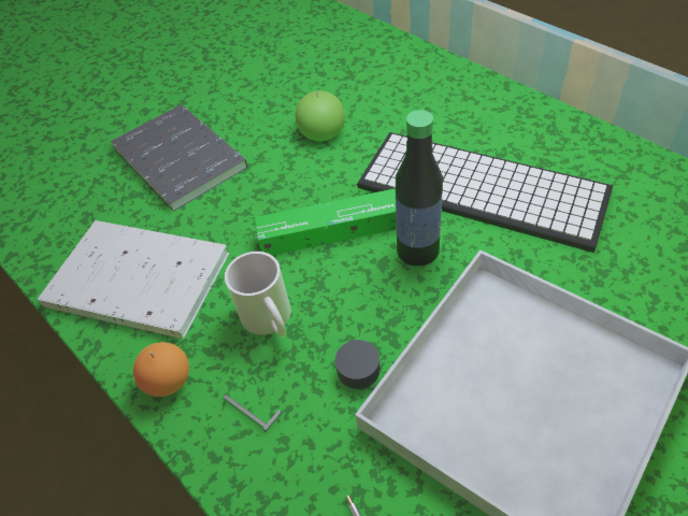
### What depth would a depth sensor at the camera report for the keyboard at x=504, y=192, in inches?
35.3 in.

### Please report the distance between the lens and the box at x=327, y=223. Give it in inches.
33.7 in.

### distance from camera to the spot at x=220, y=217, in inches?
36.8 in.

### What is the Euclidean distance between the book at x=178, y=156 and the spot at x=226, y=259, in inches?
9.2 in.

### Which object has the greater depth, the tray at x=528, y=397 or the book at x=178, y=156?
The book.

